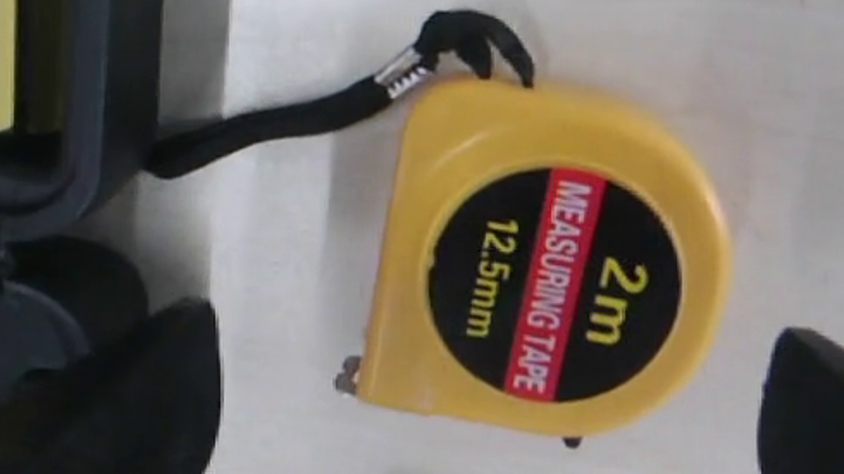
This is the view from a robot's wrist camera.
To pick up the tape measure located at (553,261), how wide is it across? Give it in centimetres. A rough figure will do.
Approx. 6 centimetres.
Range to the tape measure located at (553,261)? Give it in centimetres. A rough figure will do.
Approx. 14 centimetres.
